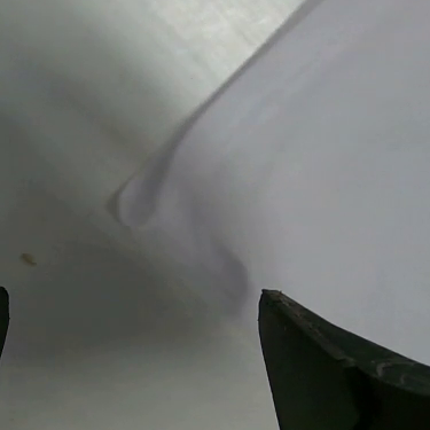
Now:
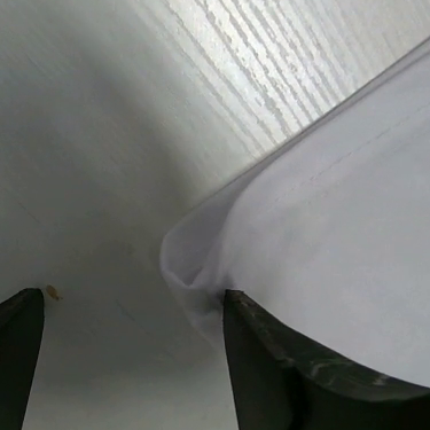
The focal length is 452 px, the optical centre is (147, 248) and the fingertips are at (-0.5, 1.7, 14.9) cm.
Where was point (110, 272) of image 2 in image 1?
[77, 234]
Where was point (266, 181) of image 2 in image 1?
[201, 131]
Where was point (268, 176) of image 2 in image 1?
[202, 126]
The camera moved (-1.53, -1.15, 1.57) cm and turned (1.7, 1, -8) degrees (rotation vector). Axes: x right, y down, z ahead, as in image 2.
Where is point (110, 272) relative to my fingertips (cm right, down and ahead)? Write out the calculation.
In image 1: (77, 234)
Lens distortion: small
Without the rotation = (77, 234) rotated by (-1.7, -1, 8) degrees = (71, 237)
Shift in x = 71 - 110 = -39 px
Pixels from centre = 71 - 147 = -76 px
Depth = (focal length * move right - pixels from centre * move ahead) / shift = (452 * (-1.53) - (-76) * 1.57) / (-39) = (-691.56 - (-119.32)) / (-39) = -572.24 / (-39) = 14.7 cm
Right of the camera = (x - centre x) * depth / focal length = (110 - 147) * 14.7 / 452 = -1.2 cm
Down from the camera = (y - centre y) * depth / focal length = (272 - 248) * 14.7 / 452 = 0.8 cm
Offset = (right, down, depth) - fingertips = (-1.2, 0.8, 14.7) - (-0.5, 1.7, 14.9) = (-0.7, -0.9, -0.2) cm
Would the fingertips close on that exact spot? maybe
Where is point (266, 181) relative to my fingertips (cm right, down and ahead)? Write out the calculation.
In image 1: (201, 131)
Lens distortion: small
Without the rotation = (201, 131) rotated by (-1.7, -1, 8) degrees = (207, 153)
Shift in x = 207 - 266 = -59 px
Pixels from centre = 207 - 147 = 60 px
Depth = (focal length * move right - pixels from centre * move ahead) / shift = (452 * (-1.53) - 60 * 1.57) / (-59) = (-691.56 - 94.2) / (-59) = -785.76 / (-59) = 13.3 cm
Right of the camera = (x - centre x) * depth / focal length = (266 - 147) * 13.3 / 452 = 3.5 cm
Down from the camera = (y - centre y) * depth / focal length = (181 - 248) * 13.3 / 452 = -2.0 cm
Offset = (right, down, depth) - fingertips = (3.5, -2.0, 13.3) - (-0.5, 1.7, 14.9) = (4.0, -3.7, -1.6) cm
Would the fingertips close on that exact spot? no
